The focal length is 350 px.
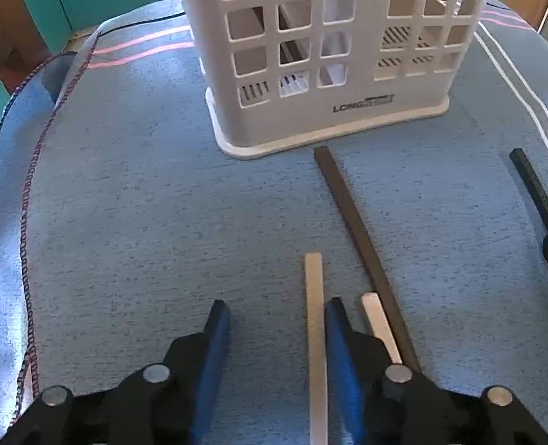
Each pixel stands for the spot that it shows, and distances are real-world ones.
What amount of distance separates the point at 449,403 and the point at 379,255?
0.072 meters

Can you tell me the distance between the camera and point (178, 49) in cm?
19.3

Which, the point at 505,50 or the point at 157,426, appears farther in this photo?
the point at 505,50

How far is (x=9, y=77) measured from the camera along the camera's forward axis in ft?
0.500

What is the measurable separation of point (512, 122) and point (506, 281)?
0.329 ft

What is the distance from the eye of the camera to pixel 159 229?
140 millimetres

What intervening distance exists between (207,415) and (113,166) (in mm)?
124

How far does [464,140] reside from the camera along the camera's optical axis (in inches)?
6.20

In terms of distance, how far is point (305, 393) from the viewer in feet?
0.359

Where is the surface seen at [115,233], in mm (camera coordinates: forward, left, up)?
(137, 68, -4)

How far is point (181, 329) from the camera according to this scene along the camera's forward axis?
0.120 meters

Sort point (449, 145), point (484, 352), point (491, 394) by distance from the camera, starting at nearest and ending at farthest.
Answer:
point (491, 394)
point (484, 352)
point (449, 145)

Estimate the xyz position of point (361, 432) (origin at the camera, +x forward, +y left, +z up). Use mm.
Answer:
(64, -19, -46)

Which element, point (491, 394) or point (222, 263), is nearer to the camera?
point (491, 394)

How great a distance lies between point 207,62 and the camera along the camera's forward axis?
0.116m

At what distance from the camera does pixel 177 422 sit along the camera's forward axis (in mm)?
66

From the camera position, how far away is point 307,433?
0.335 ft

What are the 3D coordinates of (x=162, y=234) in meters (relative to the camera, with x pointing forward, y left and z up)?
(0.139, 0.047, -0.005)

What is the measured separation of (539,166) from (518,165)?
18 mm

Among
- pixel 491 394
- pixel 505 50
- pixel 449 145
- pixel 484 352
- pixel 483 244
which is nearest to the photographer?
pixel 491 394

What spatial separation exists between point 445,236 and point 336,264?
0.050 m

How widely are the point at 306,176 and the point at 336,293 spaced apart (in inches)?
2.17

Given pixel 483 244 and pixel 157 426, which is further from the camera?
pixel 483 244
